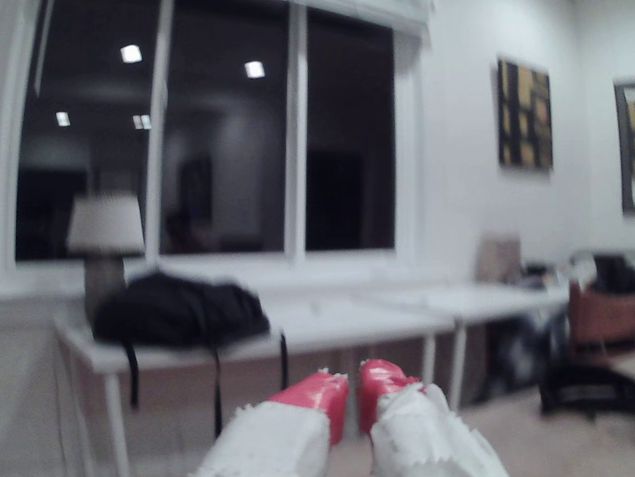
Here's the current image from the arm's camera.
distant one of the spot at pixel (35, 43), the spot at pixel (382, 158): The spot at pixel (382, 158).
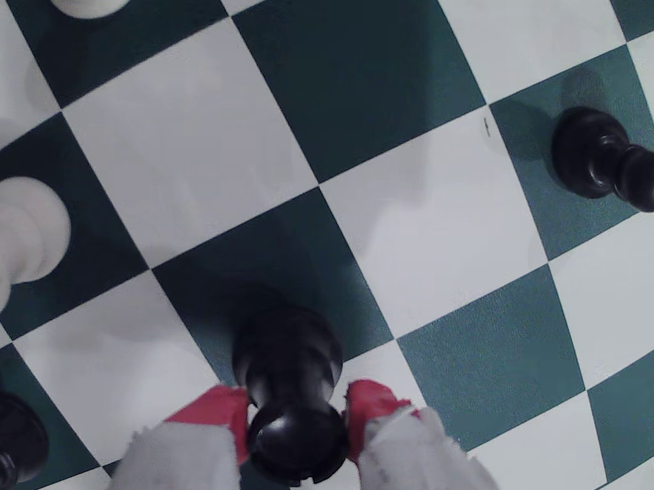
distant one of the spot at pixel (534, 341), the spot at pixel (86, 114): The spot at pixel (534, 341).
